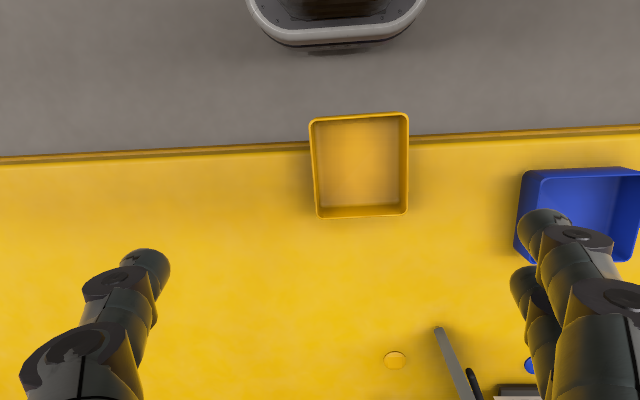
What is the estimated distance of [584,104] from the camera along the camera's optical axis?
3.588 feet

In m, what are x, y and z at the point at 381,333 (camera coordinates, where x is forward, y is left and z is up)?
(0.532, -0.101, -0.219)

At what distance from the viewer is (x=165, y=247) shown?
1.651 feet

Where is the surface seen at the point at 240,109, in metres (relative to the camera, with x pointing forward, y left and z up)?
(1.156, 0.283, 0.322)

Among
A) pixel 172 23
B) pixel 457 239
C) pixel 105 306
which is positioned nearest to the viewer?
pixel 105 306

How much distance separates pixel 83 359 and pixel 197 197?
1.402ft

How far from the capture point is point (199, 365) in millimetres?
572

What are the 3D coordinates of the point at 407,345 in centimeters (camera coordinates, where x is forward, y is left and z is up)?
(53.6, -14.5, -24.0)

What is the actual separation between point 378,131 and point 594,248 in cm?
36.0

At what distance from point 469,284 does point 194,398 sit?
52.6 centimetres

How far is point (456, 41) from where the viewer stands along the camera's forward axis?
1055 mm

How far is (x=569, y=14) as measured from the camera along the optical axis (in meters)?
1.016

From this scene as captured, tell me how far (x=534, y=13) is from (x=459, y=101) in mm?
330

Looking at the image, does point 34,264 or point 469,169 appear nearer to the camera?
point 469,169

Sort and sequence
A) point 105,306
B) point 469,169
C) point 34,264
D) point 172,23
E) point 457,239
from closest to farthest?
1. point 105,306
2. point 469,169
3. point 457,239
4. point 34,264
5. point 172,23

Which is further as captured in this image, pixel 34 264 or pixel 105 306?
pixel 34 264

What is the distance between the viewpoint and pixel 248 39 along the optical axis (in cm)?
108.5

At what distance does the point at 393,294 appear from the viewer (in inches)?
20.01

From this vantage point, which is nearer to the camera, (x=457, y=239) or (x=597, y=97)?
(x=457, y=239)

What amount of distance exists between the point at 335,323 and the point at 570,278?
1.612ft

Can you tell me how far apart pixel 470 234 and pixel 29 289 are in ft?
2.337

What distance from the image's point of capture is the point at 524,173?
43.4 centimetres

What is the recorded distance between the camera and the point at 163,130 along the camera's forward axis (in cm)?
119.3
